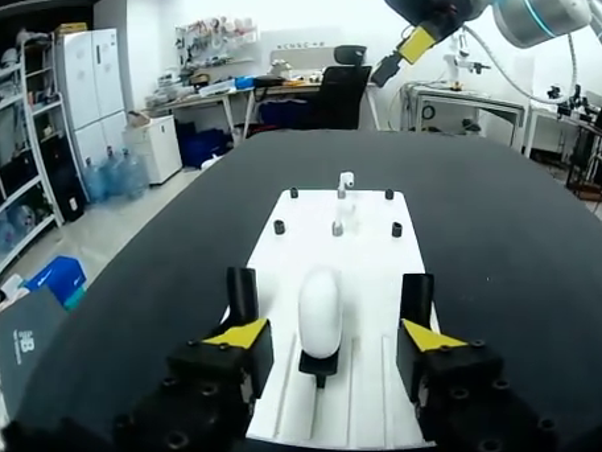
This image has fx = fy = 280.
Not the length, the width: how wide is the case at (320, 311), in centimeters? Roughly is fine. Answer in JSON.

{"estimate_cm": 2}

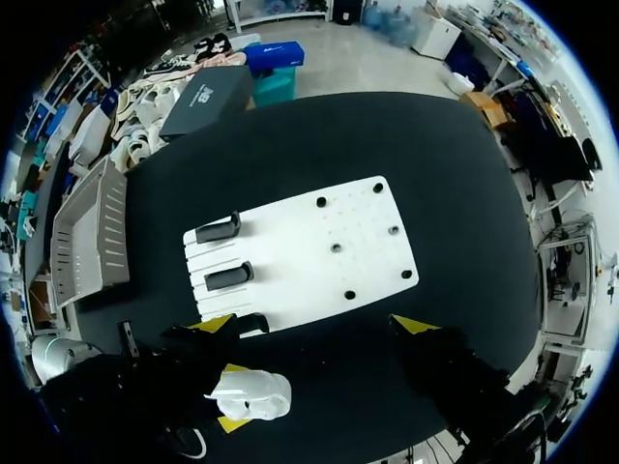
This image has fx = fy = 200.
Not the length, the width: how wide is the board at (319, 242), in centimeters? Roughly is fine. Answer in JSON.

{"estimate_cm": 16}

